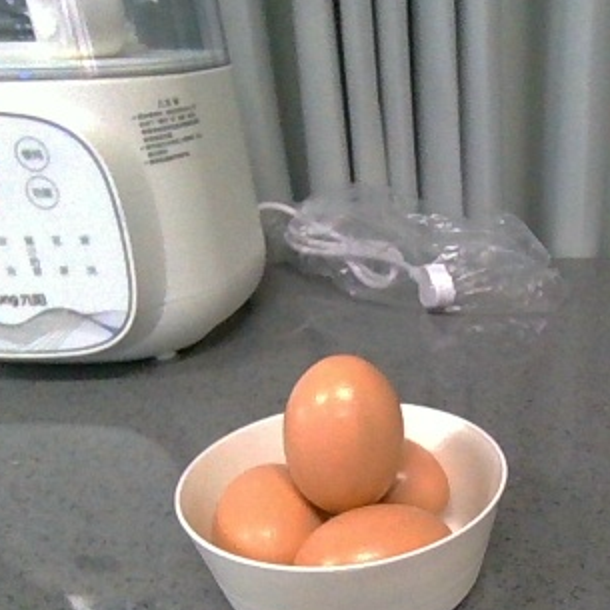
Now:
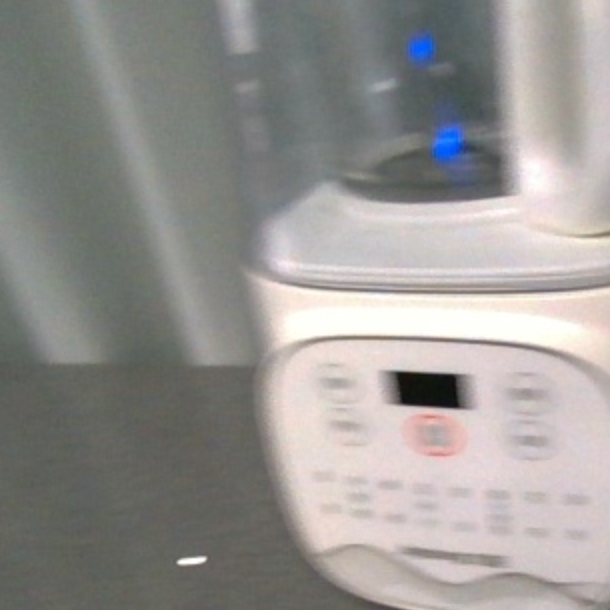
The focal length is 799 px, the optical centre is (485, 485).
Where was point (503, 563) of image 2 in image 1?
[43, 300]
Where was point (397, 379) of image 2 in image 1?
out of view
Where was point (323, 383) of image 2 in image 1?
out of view
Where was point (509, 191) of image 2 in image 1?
[29, 33]
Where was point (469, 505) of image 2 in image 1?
[9, 251]
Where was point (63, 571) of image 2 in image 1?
out of view
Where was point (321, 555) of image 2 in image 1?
out of view
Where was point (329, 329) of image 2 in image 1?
out of view
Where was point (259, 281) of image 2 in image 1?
out of view
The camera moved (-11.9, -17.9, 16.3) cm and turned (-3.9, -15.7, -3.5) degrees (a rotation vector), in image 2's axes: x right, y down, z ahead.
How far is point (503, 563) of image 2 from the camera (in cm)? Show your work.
In image 1: (43, 300)
Lens distortion: small
Corrected for the turn = (43, 300) rotated by (3.9, 15.7, 3.5) degrees = (304, 245)
Parallax in y = 245 - 563 = -318 px
Pixels from centre = 245 - 485 = -240 px
Depth = (focal length * move down - pixels from centre * move ahead) / parallax = (799 * (-17.9) - (-240) * 16.3) / (-318) = (-14302.1 - (-3912)) / (-318) = -10390.1 / (-318) = 32.7 cm
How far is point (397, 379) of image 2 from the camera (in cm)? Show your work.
In image 1: out of view, so can't triangulate
Depth by eye ~ 28.6 cm
